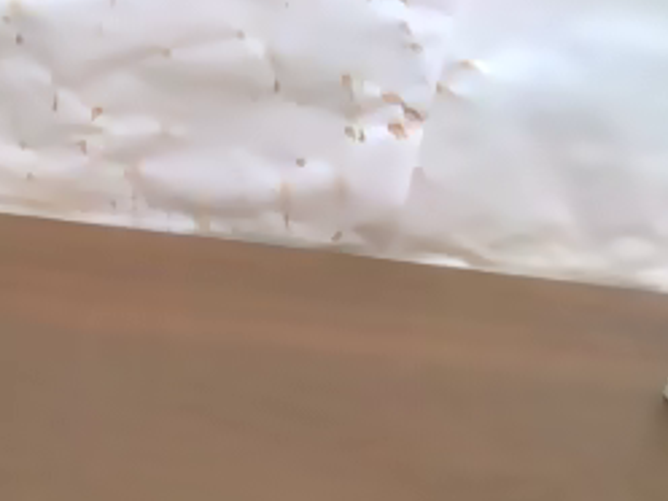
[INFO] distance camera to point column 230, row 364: 0.491 m
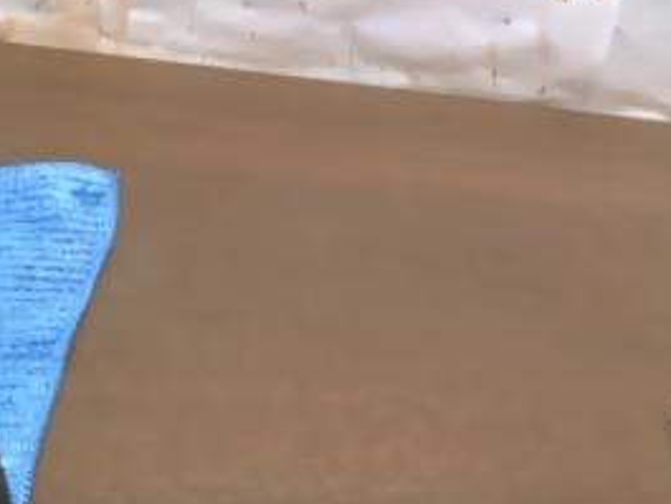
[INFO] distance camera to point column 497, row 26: 0.616 m
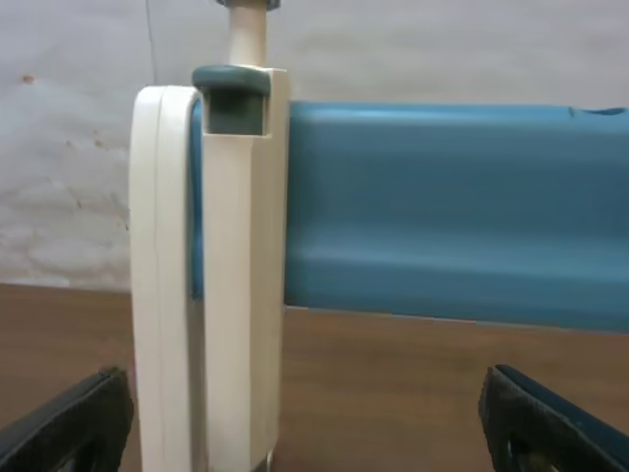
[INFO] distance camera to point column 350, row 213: 0.150 m
